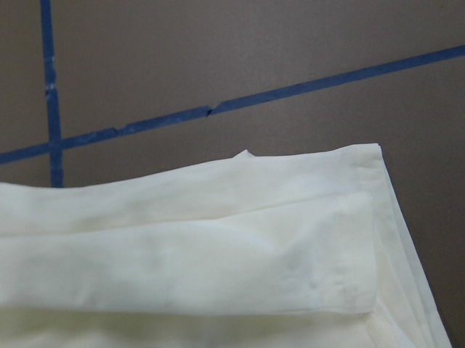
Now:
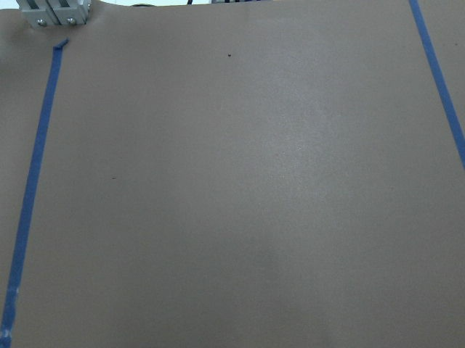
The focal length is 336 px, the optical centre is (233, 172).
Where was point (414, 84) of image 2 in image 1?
out of view
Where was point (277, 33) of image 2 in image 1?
out of view
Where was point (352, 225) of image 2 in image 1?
out of view
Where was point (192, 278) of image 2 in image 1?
[203, 21]
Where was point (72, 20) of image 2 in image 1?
out of view
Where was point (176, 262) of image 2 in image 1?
[187, 15]
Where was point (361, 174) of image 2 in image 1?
out of view
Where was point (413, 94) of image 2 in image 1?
out of view
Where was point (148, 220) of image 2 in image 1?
out of view
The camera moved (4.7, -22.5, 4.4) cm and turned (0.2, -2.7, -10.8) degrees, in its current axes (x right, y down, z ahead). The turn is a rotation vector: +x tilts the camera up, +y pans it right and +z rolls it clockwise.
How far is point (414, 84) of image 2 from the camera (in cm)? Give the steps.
Same point in image 1: out of view, so can't triangulate
Depth ≈ 34.5 cm
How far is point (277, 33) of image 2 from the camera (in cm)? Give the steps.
Same point in image 1: out of view, so can't triangulate
Depth ≈ 37.4 cm
